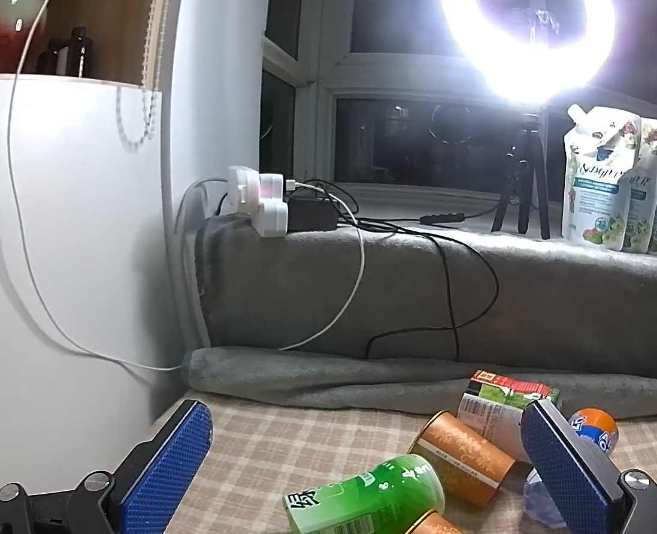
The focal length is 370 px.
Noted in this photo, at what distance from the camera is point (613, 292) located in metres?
0.35

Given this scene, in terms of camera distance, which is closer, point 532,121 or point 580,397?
point 580,397

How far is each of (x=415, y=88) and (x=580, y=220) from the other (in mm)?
749

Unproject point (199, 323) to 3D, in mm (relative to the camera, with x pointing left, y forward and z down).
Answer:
(181, 489, 75)

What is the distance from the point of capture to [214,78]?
52.7 centimetres

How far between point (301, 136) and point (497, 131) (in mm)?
626

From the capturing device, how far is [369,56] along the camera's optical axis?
102.2 centimetres

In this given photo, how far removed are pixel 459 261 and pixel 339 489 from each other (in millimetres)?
269

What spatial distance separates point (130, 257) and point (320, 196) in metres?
0.25

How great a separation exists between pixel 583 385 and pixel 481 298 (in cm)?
17.5

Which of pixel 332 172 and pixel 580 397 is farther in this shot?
pixel 332 172

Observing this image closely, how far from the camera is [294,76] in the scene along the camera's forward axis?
93.7 centimetres

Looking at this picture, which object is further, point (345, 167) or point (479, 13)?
point (345, 167)

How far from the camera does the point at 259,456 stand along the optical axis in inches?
13.25

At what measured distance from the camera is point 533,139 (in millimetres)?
429

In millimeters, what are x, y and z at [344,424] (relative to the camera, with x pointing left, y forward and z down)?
(-15, 387, 175)

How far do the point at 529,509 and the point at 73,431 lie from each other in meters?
0.46

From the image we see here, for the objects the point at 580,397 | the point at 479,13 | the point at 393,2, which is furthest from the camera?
the point at 393,2

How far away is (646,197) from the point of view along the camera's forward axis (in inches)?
16.07

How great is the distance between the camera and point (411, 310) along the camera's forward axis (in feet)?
1.37

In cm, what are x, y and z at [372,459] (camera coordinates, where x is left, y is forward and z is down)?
(-4.1, 33.3, 19.3)

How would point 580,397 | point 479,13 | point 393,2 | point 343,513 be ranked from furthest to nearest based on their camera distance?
point 393,2 → point 479,13 → point 580,397 → point 343,513

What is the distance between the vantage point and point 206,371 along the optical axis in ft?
1.41
